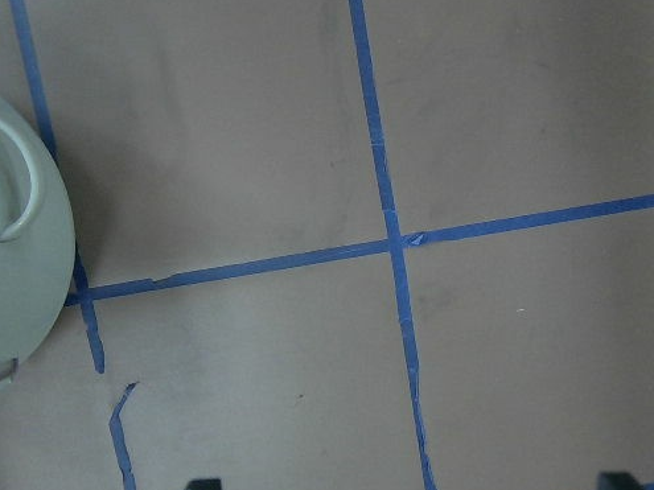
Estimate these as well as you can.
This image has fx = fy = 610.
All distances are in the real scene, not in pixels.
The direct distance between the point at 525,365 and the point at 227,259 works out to 25.1 centimeters.
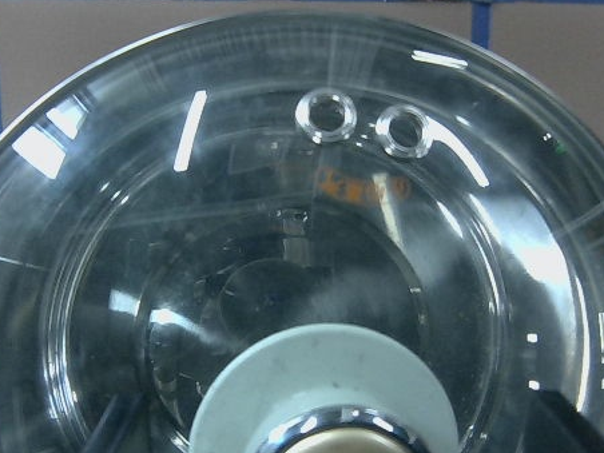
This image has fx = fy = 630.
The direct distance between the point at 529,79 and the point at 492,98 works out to 1.1 centimeters.
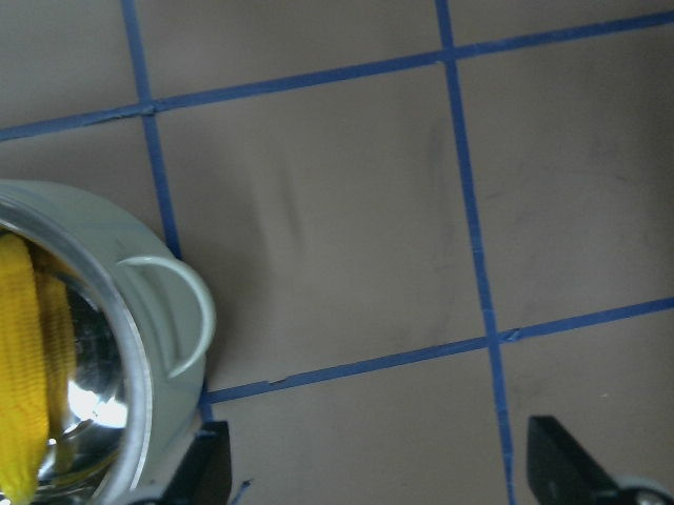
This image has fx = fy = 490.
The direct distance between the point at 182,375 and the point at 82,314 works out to 10.2 centimeters.
